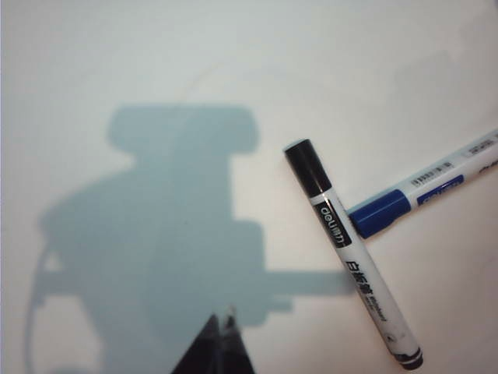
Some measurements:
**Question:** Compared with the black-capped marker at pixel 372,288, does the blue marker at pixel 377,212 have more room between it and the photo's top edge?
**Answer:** No

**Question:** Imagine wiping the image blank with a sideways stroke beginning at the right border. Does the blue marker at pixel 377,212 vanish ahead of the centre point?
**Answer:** Yes

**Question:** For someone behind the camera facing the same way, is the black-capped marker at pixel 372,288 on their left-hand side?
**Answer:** No

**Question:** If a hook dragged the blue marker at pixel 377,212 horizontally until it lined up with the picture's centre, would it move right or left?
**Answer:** Left

